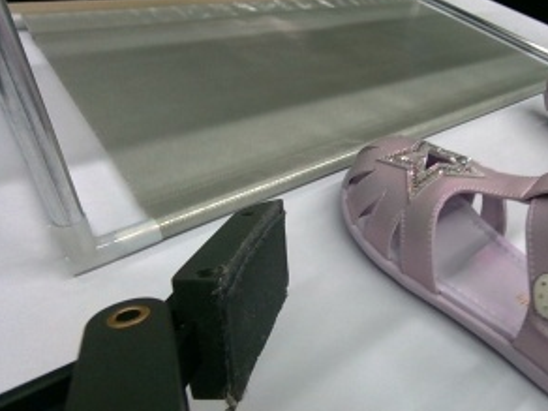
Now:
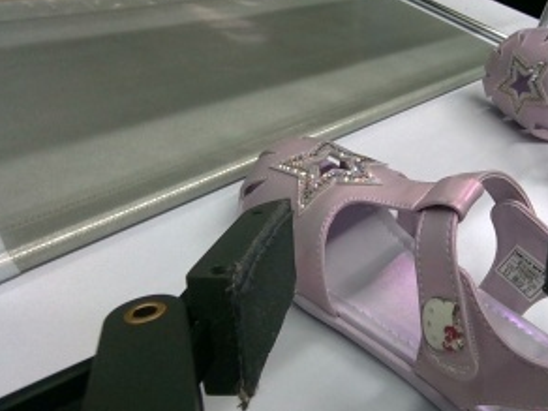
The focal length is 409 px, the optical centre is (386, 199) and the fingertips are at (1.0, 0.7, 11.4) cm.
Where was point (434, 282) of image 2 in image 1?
[545, 260]
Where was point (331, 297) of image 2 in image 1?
[435, 276]
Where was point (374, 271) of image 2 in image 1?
[465, 258]
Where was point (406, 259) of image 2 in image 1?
[492, 250]
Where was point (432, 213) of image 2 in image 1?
[542, 200]
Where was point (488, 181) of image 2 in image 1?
out of view
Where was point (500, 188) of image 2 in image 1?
out of view
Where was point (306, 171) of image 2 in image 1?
[414, 164]
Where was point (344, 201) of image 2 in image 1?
[453, 190]
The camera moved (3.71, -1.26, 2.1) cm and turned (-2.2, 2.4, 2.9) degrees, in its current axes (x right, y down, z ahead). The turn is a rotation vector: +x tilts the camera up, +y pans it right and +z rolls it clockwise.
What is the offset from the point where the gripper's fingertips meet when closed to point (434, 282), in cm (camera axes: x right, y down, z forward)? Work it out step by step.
Same point in image 1: (545, 260)
Lens distortion: small
With the camera's turn undone = (545, 260) rotated by (2.2, -2.4, -2.9) degrees = (527, 236)
Parallax in x = 527 - 434 = 93 px
Pixels from centre = 527 - 386 = 141 px
Depth = (focal length · move right - pixels from centre · move ahead) / parallax = (409 · 3.71 - 141 · 2.1) / 93 = (1517.39 - 296.1) / 93 = 1221.29 / 93 = 13.1 cm
Right of the camera = (x - centre x) · depth / focal length = (434 - 386) · 13.1 / 409 = 1.5 cm
Down from the camera = (y - centre y) · depth / focal length = (282 - 199) · 13.1 / 409 = 2.7 cm
Offset = (right, down, depth) - fingertips = (1.5, 2.7, 13.1) - (1.0, 0.7, 11.4) = (0.5, 2.0, 1.7) cm
Between the fingers? no
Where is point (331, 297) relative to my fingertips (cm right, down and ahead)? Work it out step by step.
Same point in image 1: (435, 276)
Lens distortion: small
With the camera's turn undone = (435, 276) rotated by (2.2, -2.4, -2.9) degrees = (421, 257)
Parallax in x = 421 - 331 = 90 px
Pixels from centre = 421 - 386 = 35 px
Depth = (focal length · move right - pixels from centre · move ahead) / parallax = (409 · 3.71 - 35 · 2.1) / 90 = (1517.39 - 73.5) / 90 = 1443.89 / 90 = 16.0 cm
Right of the camera = (x - centre x) · depth / focal length = (331 - 386) · 16.0 / 409 = -2.2 cm
Down from the camera = (y - centre y) · depth / focal length = (297 - 199) · 16.0 / 409 = 3.8 cm
Offset = (right, down, depth) - fingertips = (-2.2, 3.8, 16.0) - (1.0, 0.7, 11.4) = (-3.2, 3.1, 4.6) cm
Between the fingers? no
